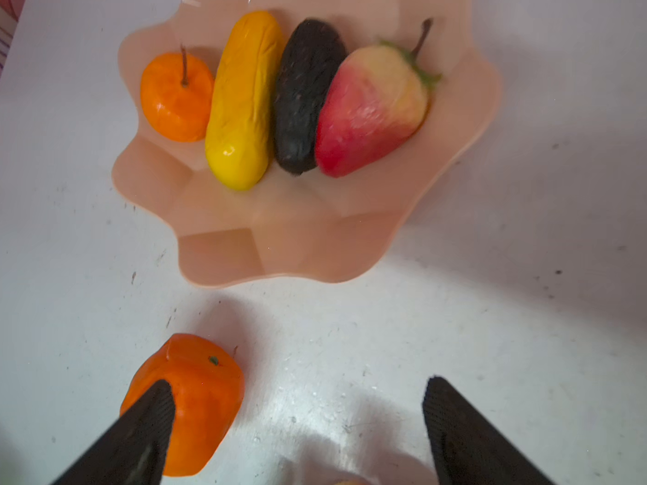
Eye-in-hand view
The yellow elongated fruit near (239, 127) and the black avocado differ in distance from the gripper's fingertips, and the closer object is the yellow elongated fruit.
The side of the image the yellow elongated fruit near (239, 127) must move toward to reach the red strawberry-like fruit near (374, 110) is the right.
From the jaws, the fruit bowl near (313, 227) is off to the right as seen in the photo.
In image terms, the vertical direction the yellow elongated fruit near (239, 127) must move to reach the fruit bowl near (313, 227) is down.
